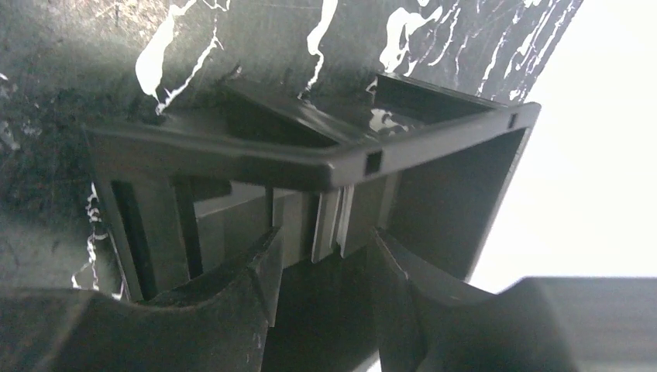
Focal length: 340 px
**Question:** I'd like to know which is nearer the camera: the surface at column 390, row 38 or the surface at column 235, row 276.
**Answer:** The surface at column 235, row 276 is closest.

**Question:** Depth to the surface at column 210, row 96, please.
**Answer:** I'd say 13.3 cm.

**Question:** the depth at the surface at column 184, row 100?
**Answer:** The surface at column 184, row 100 sits about 12.7 cm away.

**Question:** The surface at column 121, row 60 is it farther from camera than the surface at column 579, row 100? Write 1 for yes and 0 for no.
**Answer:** 0

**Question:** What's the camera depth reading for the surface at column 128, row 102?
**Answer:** Close to 11.5 cm.

